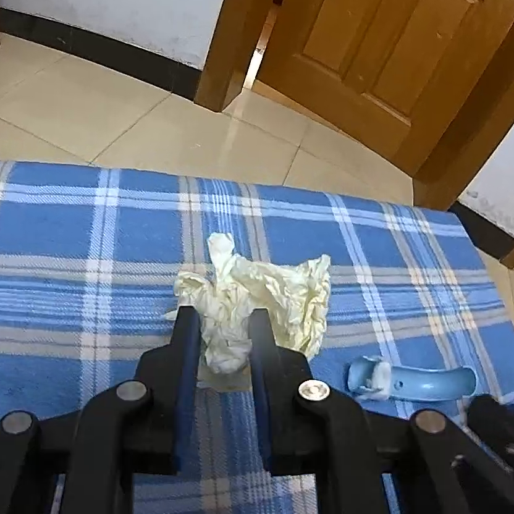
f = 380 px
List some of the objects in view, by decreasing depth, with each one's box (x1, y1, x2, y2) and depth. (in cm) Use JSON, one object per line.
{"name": "blue plastic object", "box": [347, 356, 477, 402], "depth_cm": 16.3}
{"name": "crumpled white paper", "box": [174, 233, 331, 374], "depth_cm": 12.7}

